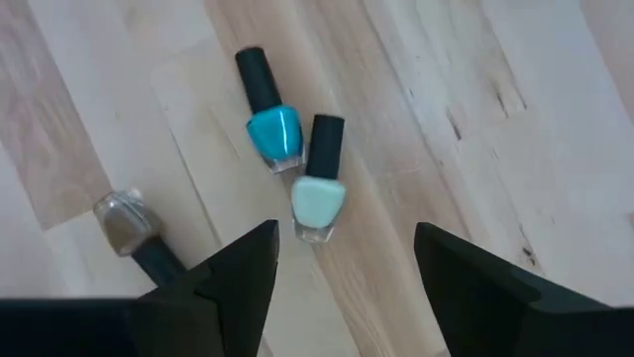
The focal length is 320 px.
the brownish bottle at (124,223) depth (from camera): 16.3 cm.
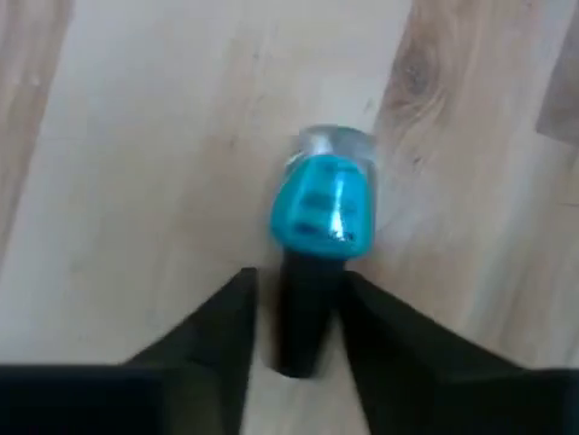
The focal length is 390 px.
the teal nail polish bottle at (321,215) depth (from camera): 8.0 cm.
